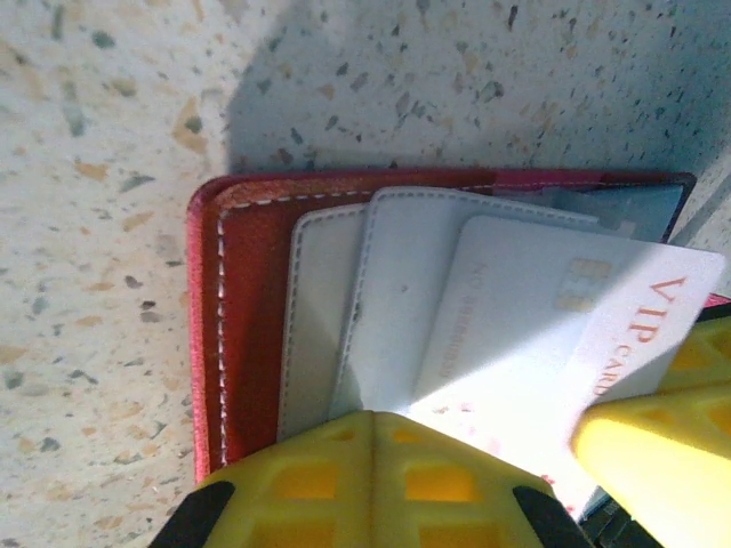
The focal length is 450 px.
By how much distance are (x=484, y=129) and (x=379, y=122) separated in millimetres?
25

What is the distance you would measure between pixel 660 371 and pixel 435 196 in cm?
6.8

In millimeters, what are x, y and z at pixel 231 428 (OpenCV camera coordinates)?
(-22, 25, 72)

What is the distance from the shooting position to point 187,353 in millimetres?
67

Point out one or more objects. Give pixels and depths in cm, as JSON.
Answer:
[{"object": "white credit card", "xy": [537, 325], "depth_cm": 9.1}, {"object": "open card holder", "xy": [246, 297], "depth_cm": 6.4}]

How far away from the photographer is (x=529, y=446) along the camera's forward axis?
106 millimetres

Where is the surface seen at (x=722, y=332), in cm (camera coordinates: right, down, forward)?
(8.9, 1.5, 11.0)

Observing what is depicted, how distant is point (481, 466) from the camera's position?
6.7 centimetres

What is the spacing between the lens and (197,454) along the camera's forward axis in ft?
0.239

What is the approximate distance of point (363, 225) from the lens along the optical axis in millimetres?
71

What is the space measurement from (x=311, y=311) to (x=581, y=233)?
53 millimetres

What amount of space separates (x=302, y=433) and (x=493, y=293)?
45 millimetres

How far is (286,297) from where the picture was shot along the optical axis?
0.069 m

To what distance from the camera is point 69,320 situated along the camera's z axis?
0.055m

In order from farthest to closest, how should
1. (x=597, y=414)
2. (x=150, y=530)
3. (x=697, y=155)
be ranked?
(x=697, y=155) → (x=597, y=414) → (x=150, y=530)

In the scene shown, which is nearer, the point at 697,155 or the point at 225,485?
the point at 225,485

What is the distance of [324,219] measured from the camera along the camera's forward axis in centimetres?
6.7

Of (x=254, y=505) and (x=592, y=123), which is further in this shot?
(x=592, y=123)
